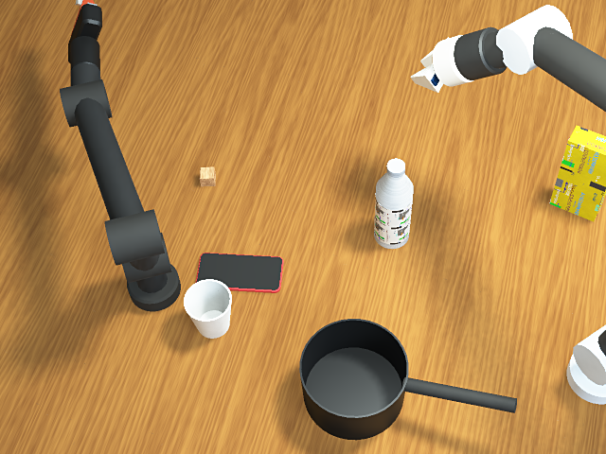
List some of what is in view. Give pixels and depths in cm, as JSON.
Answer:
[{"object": "cube", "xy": [207, 176], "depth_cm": 182.4}, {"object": "phone", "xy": [242, 271], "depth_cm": 172.6}]

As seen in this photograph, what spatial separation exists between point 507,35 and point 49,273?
0.896m

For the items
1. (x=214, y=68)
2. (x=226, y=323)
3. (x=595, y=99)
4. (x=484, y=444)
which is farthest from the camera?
(x=214, y=68)

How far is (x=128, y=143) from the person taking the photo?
1910 mm

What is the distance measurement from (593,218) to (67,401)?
97.0 centimetres

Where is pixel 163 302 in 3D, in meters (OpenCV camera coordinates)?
(-0.239, 0.129, 1.676)

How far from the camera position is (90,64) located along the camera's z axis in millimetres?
1724

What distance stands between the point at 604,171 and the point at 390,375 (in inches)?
19.68

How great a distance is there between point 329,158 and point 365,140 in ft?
0.263

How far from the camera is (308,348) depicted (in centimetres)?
155.5

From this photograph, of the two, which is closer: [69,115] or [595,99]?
[595,99]

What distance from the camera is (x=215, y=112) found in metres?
1.947

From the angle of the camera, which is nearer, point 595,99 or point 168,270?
point 595,99

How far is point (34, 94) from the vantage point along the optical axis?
199.2 centimetres

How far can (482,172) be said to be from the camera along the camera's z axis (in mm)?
1838

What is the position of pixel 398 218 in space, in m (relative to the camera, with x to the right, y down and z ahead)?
(0.162, -0.015, 1.670)

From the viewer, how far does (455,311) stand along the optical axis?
5.495ft

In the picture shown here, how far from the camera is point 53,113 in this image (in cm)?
196.0
